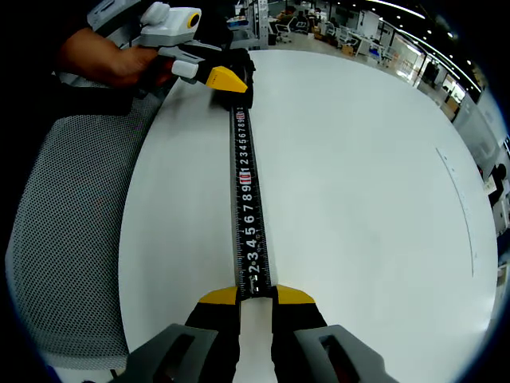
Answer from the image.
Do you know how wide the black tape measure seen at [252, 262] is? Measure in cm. Best guess: 2 cm.
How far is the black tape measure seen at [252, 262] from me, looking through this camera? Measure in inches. 4 in or so.
